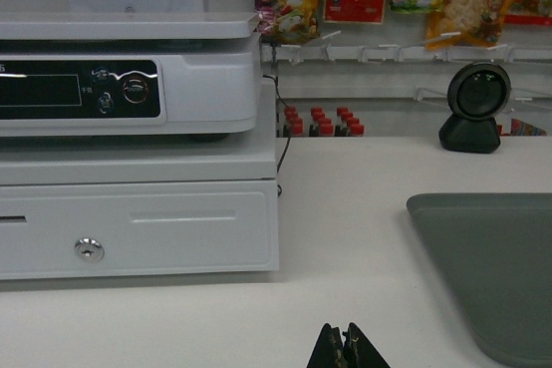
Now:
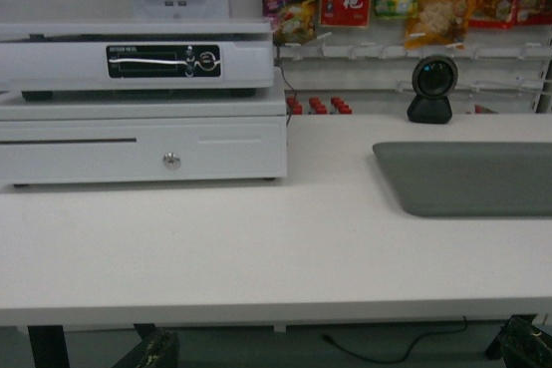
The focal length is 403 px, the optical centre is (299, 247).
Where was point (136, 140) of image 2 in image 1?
[25, 218]
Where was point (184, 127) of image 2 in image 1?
[105, 198]
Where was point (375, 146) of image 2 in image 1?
[410, 200]
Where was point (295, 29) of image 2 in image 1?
[294, 26]
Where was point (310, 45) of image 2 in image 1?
[312, 45]
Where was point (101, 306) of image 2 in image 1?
out of view
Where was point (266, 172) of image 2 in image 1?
[245, 264]
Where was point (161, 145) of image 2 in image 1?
[69, 225]
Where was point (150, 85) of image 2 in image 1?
[38, 130]
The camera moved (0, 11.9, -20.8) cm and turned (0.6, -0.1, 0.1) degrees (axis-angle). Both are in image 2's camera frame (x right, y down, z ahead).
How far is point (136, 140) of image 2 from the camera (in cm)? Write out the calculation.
Same point in image 1: (25, 218)
Lens distortion: small
Without the rotation = (25, 218) rotated by (-0.6, 0.1, -0.1) degrees = (26, 223)
Parallax in x = 26 - 136 = -110 px
Pixels from centre = 26 - 299 = -273 px
Depth = (focal length · move right - pixels from centre · move ahead) / parallax = (403 · 0 - (-273) · (-20.8)) / (-110) = (0 - 5678.4) / (-110) = -5678.4 / (-110) = 51.6 cm
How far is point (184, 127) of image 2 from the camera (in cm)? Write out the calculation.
Same point in image 1: (105, 198)
Lens distortion: small
Without the rotation = (105, 198) rotated by (-0.6, 0.1, -0.1) degrees = (106, 203)
Parallax in x = 106 - 184 = -78 px
Pixels from centre = 106 - 299 = -193 px
Depth = (focal length · move right - pixels from centre · move ahead) / parallax = (403 · 0 - (-193) · (-20.8)) / (-78) = (0 - 4014.4) / (-78) = -4014.4 / (-78) = 51.5 cm
